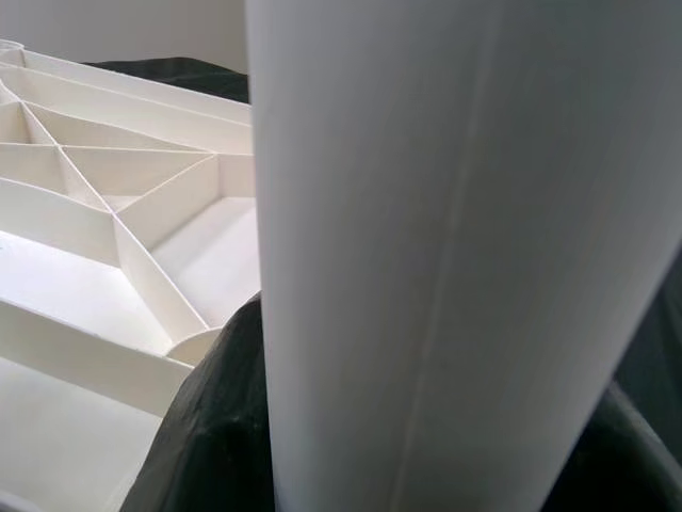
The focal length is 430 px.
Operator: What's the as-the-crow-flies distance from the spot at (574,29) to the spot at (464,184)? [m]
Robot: I get 0.017 metres.
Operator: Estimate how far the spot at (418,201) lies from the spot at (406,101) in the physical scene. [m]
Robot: It comes to 0.011 metres.
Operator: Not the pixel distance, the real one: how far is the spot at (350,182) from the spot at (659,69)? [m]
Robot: Straight line: 0.032 metres.
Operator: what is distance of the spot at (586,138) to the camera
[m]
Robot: It's 0.044 metres away.
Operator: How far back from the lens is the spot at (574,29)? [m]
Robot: About 0.039 metres from the camera.
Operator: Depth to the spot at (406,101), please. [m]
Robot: The spot at (406,101) sits about 0.044 metres away.
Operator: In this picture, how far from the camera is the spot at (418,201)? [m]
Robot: Estimated at 0.048 metres.
